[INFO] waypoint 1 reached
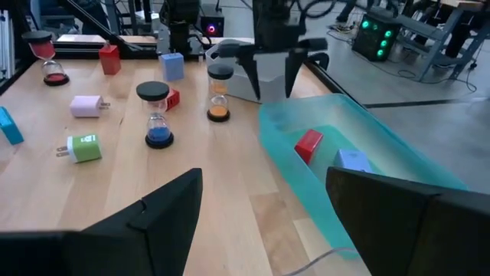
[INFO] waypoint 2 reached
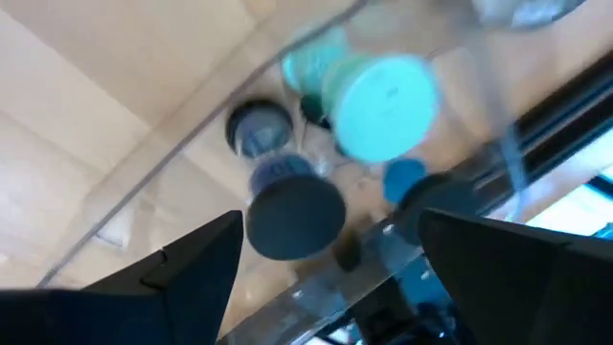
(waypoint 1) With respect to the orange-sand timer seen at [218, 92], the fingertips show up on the right side of the frame.
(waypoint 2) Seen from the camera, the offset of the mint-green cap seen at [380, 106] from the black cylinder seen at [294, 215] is 3 centimeters to the right, 4 centimeters up and 2 centimeters back.
